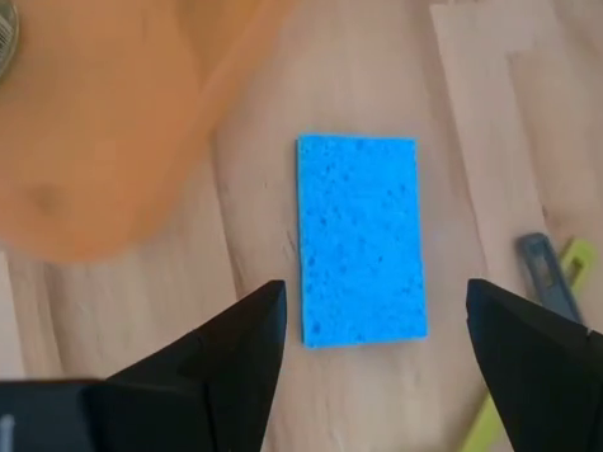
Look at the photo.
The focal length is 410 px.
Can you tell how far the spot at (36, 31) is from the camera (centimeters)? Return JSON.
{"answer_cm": 20.3}
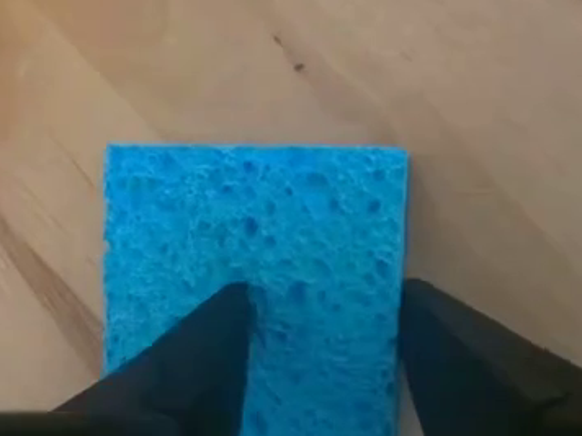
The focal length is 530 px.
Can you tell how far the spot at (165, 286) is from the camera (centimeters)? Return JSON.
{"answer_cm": 10.8}
